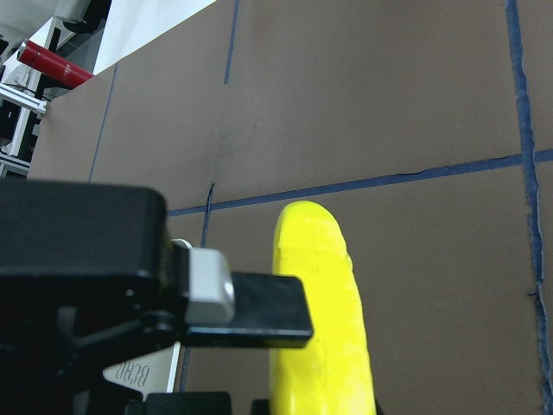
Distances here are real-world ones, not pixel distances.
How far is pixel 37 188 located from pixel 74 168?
924 millimetres

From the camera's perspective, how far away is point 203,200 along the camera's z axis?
59.2cm

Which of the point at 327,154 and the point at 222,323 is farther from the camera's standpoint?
the point at 327,154

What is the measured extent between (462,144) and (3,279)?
372 millimetres

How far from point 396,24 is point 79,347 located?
462 mm

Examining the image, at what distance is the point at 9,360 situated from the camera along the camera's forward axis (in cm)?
11.4

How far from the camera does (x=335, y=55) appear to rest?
19.73 inches

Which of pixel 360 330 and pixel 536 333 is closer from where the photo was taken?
pixel 360 330

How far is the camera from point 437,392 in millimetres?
327

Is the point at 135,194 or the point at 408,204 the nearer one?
the point at 135,194

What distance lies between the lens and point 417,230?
0.374 meters

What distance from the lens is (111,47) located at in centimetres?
120.7

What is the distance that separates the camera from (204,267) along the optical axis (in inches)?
4.87

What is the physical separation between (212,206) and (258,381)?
0.246m

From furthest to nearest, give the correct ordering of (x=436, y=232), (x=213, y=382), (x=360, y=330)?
(x=213, y=382), (x=436, y=232), (x=360, y=330)

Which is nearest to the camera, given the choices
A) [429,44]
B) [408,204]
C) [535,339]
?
[535,339]

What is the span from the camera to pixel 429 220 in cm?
37.0

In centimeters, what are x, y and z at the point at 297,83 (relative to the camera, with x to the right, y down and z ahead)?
(2.7, -16.3, 53.1)

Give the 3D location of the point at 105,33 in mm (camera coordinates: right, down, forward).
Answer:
(-551, -554, 1279)

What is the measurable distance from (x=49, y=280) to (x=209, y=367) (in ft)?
1.460

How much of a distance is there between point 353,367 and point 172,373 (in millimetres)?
464

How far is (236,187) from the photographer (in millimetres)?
553

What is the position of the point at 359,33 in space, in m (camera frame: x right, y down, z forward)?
(0.100, -0.210, 0.486)
